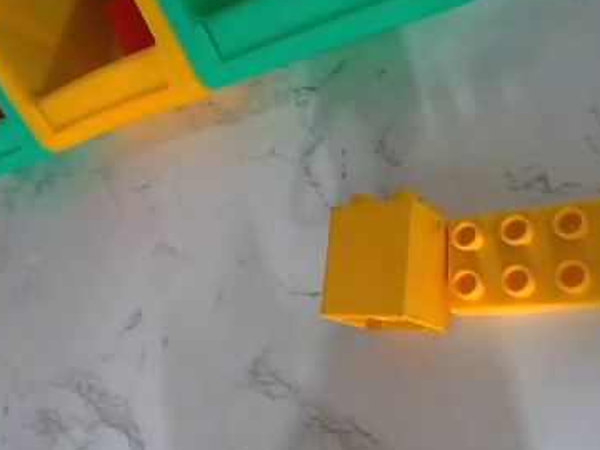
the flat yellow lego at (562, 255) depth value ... 19.7cm
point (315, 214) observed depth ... 27.1cm
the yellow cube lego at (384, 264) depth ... 20.8cm
